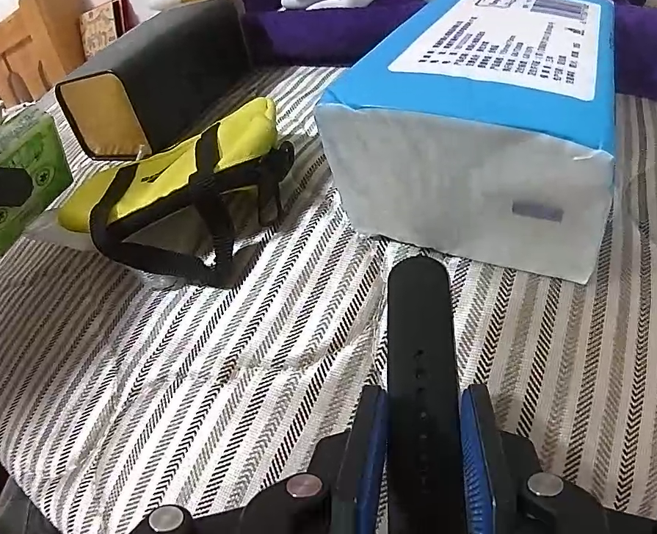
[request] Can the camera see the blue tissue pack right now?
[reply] yes
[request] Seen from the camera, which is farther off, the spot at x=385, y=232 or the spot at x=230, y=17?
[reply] the spot at x=230, y=17
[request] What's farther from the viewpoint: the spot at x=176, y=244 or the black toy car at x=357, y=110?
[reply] not in frame
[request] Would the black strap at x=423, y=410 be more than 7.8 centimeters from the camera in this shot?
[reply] yes
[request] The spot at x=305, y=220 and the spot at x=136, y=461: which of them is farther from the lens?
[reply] the spot at x=305, y=220
